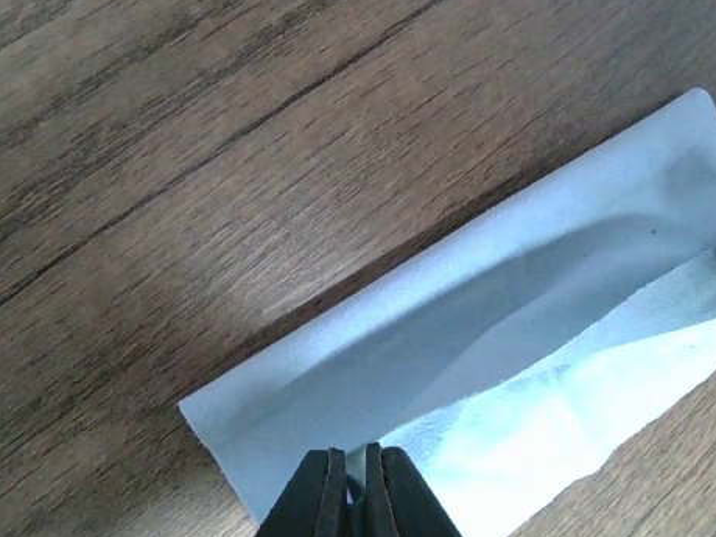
What is the distance between the camera and the surface at (586, 58)? A rough figure will do.
about 13 cm
What is the distance between the camera and the surface at (431, 95)? A rough figure will do.
about 12 cm
What is the distance between the camera and the surface at (232, 19)? A rough figure will do.
about 11 cm
What is the distance between the camera and the surface at (150, 231)? A rough figure will do.
about 11 cm
What is the distance between the camera and the surface at (565, 179)? A rough figure will do.
about 13 cm
